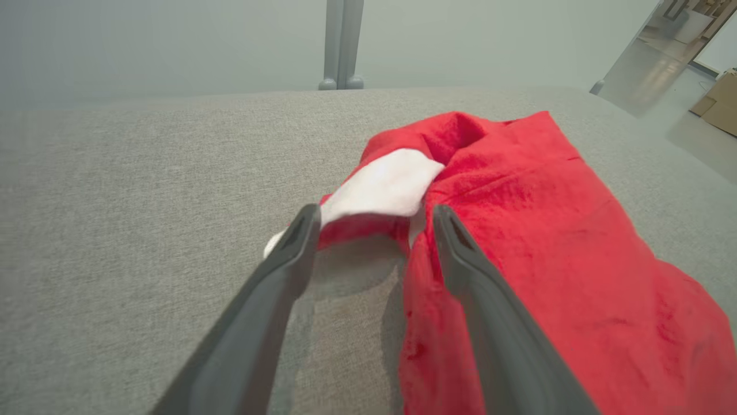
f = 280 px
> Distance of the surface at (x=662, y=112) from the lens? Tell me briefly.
It's 65.6 in away.
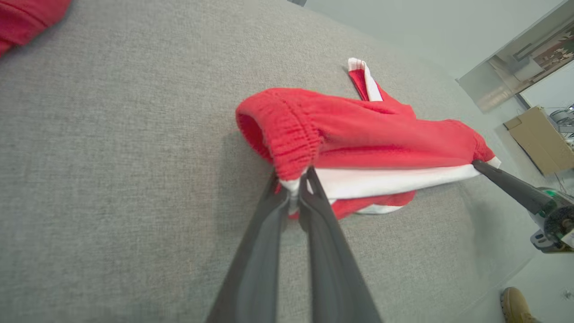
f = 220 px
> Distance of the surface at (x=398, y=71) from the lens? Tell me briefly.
It's 15.1 in away.
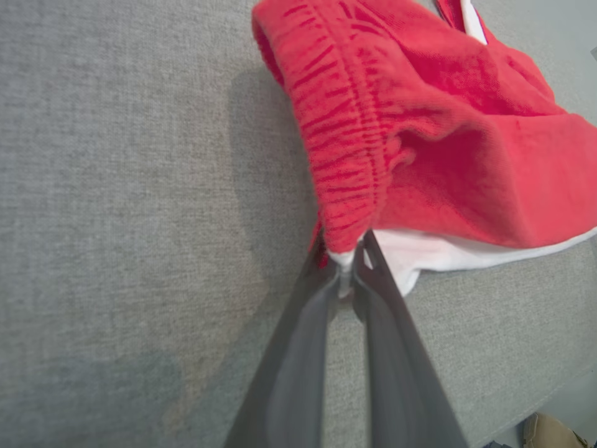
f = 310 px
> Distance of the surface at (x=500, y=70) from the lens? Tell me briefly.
It's 5.4 in away.
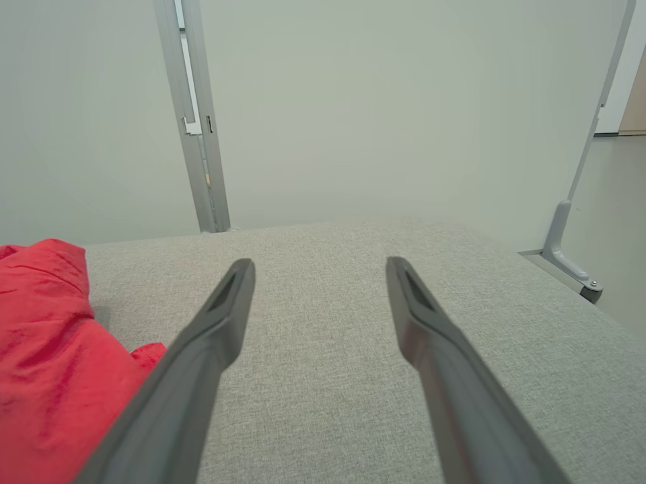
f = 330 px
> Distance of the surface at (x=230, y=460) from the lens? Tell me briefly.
It's 8.0 in away.
